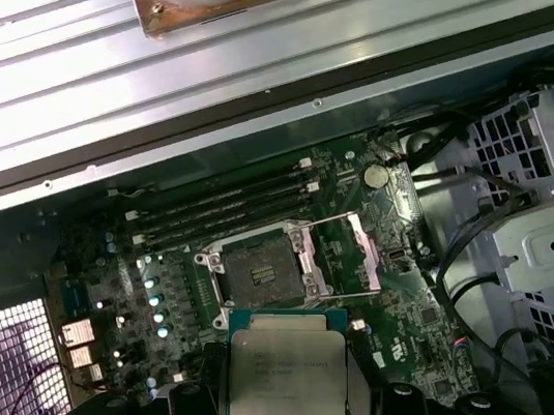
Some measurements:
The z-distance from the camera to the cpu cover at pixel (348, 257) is 35 cm.
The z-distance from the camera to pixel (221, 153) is 28 cm.
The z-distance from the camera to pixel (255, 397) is 15 cm.
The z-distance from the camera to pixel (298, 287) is 34 cm.
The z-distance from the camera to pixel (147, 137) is 20 cm.
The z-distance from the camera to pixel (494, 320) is 36 cm.
